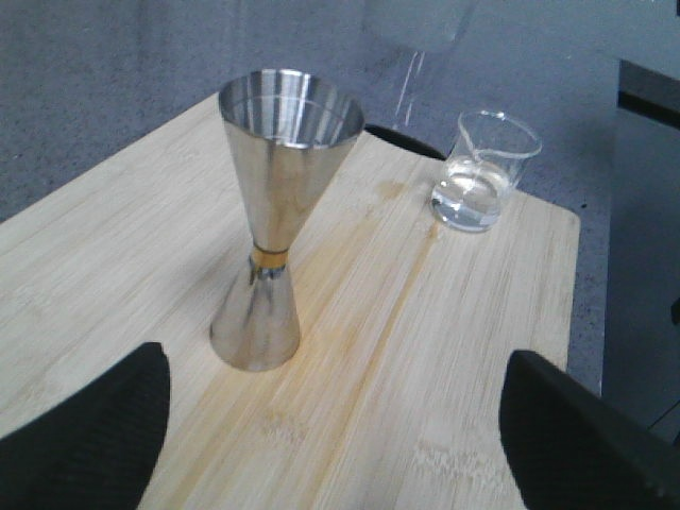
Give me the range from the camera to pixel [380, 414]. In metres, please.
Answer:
0.226
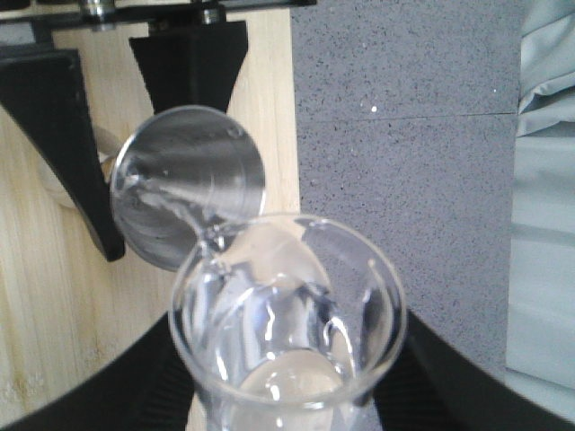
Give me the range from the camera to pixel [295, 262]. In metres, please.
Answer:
0.101
